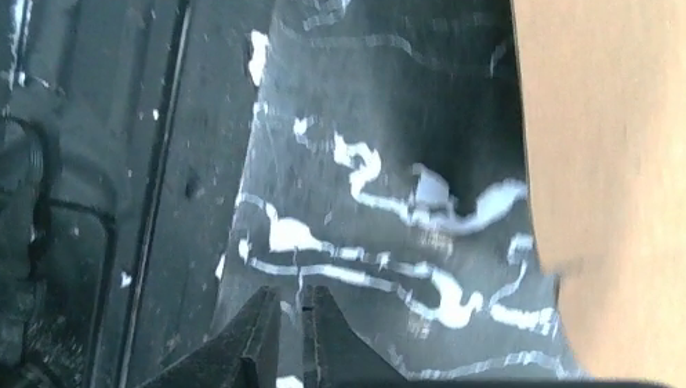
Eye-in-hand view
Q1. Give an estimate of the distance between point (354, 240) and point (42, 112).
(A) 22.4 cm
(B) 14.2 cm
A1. B

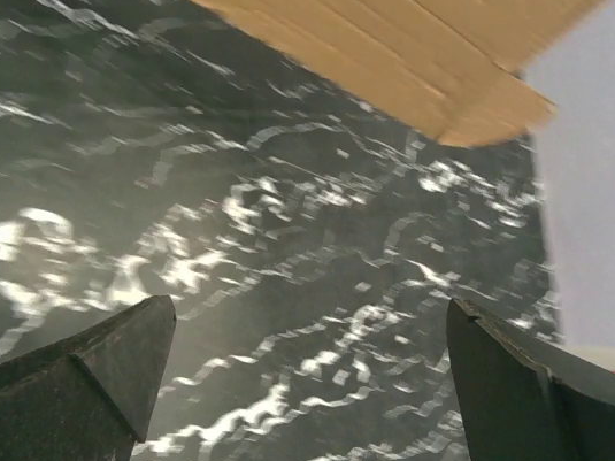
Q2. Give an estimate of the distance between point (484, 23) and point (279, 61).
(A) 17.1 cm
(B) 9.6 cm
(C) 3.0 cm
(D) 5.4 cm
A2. A

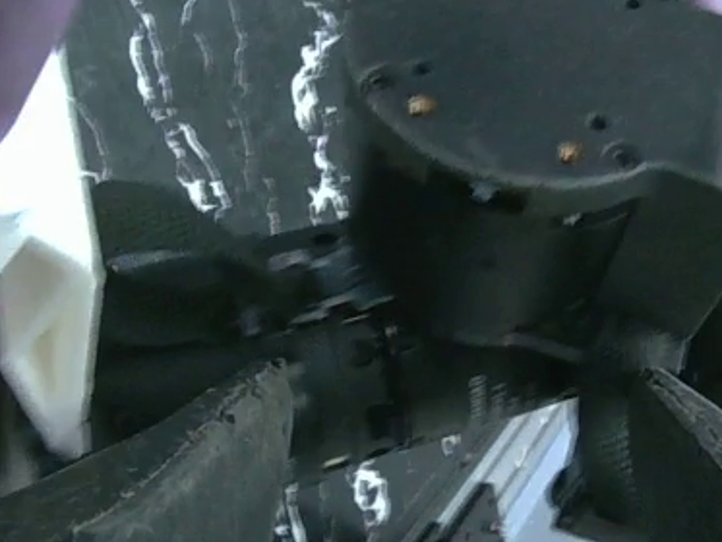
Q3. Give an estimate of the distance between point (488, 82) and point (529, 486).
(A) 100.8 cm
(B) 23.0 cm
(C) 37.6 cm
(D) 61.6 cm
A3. D

